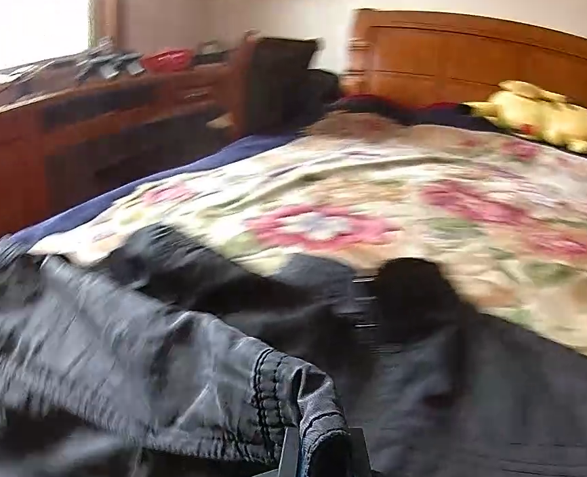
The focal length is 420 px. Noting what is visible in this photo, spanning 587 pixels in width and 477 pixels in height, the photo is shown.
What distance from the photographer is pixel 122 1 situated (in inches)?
63.46

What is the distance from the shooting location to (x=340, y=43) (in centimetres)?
183.2

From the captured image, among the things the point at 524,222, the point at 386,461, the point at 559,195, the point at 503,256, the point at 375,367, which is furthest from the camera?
the point at 559,195

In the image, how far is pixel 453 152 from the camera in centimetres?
122.8

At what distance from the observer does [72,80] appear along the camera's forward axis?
1466mm

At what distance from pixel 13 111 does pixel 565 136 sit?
1.71 m

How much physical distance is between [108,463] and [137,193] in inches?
30.10

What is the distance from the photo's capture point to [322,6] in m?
1.81

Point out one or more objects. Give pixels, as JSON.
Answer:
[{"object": "jacket", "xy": [530, 450]}]

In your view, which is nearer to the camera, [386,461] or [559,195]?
[386,461]

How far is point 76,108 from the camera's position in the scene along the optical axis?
1180mm

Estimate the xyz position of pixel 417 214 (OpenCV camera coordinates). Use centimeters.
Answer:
(21.6, -4.7, 72.0)

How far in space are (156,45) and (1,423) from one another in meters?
2.05

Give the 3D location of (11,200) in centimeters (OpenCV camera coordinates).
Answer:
(-81.7, -16.0, 102.7)

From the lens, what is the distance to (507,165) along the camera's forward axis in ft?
3.79

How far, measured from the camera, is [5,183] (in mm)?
1001

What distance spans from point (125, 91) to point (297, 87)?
60.9cm

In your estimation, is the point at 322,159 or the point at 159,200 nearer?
the point at 159,200
